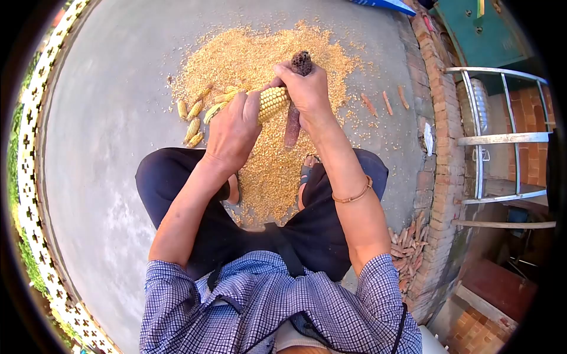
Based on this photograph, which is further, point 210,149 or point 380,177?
point 380,177

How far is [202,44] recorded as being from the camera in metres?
0.694

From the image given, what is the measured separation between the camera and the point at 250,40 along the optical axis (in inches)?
28.04

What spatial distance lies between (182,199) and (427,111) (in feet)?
4.116

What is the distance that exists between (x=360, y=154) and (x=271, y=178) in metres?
0.487

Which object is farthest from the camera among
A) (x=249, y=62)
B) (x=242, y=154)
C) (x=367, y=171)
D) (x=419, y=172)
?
(x=419, y=172)

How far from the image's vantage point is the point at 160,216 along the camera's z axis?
0.281 meters

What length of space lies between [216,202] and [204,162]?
0.644 ft

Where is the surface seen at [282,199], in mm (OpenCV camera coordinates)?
(-7, 106, 794)

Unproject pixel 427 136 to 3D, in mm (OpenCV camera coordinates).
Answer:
(861, -235, 819)

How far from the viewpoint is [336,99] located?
0.769 meters

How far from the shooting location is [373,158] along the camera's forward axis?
33.1 centimetres

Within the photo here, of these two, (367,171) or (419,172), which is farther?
(419,172)

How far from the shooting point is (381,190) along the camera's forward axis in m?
0.324

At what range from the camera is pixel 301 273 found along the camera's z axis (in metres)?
0.345

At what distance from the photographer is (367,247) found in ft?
0.863

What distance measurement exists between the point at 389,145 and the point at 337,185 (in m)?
0.719

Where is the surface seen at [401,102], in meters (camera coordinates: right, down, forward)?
(0.644, -0.400, 0.784)

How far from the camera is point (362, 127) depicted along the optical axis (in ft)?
2.602

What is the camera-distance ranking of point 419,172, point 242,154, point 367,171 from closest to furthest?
point 242,154, point 367,171, point 419,172

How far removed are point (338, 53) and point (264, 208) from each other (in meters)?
0.855

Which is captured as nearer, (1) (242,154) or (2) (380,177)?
(1) (242,154)

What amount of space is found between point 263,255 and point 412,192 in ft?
3.010
